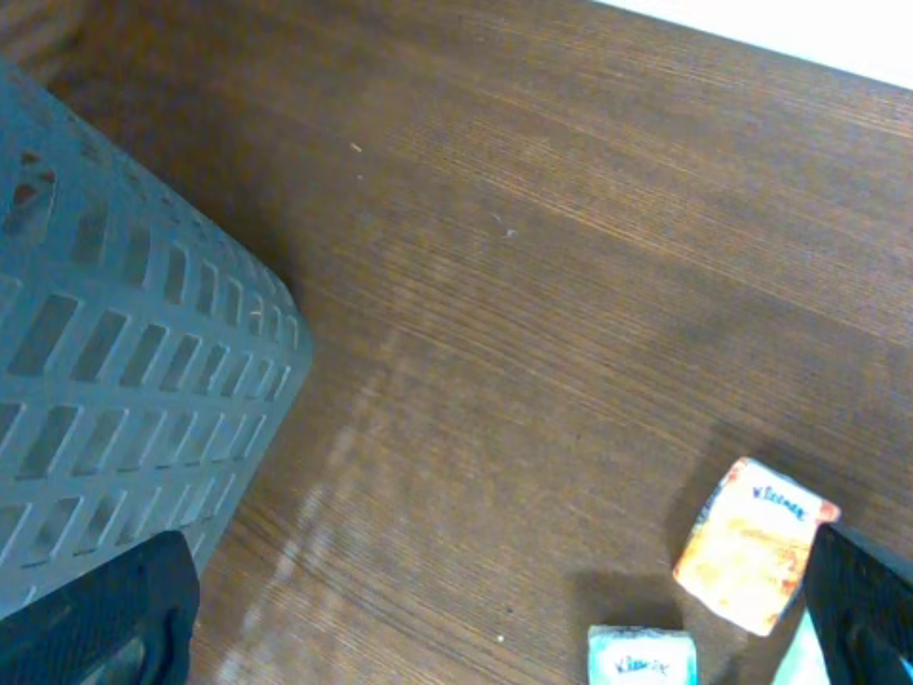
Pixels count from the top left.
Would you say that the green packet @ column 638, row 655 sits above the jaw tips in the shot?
No.
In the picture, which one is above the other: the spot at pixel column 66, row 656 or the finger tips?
The finger tips.
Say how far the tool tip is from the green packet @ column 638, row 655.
About 26.1 centimeters.
